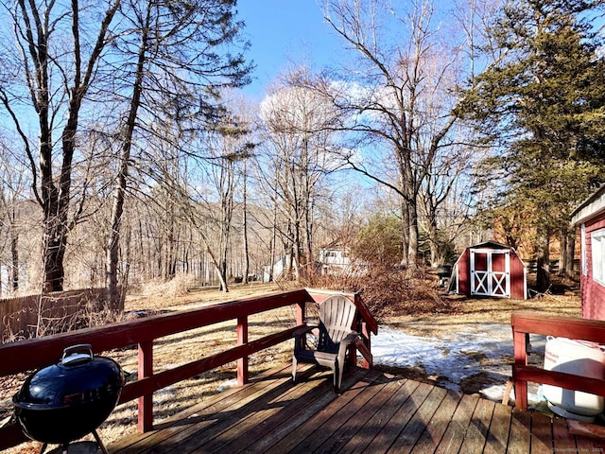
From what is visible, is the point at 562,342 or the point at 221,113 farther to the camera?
the point at 221,113

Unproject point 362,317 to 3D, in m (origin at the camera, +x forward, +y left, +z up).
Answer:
(3.69, -0.67, -1.01)

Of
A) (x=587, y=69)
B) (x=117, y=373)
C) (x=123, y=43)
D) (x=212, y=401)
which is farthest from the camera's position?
(x=587, y=69)

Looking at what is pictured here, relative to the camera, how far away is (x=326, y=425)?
2463mm

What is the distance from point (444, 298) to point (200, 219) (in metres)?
8.19

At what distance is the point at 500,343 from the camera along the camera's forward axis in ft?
19.2

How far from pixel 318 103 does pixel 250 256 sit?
756 inches

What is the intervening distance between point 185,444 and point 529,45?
13743 millimetres

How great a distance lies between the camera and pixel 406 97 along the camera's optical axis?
13023 mm

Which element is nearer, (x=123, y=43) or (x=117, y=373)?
(x=117, y=373)

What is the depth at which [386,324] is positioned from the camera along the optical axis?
7.51m

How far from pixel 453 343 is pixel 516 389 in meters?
3.35

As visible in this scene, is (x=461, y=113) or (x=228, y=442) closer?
(x=228, y=442)

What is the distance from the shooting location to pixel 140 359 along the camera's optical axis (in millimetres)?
2371

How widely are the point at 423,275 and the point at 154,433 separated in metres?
10.0

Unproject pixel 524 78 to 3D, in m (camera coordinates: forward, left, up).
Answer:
(10.59, -7.13, 4.79)

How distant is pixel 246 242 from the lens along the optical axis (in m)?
23.2

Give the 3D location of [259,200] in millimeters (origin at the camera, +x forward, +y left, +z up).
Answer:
(21391, 2794, 1750)

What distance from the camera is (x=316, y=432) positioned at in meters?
2.36

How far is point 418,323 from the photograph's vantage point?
7.78 meters

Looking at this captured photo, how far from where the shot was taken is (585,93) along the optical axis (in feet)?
30.6

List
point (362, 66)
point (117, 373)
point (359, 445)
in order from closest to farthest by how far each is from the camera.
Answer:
1. point (117, 373)
2. point (359, 445)
3. point (362, 66)

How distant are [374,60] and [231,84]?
21.2ft
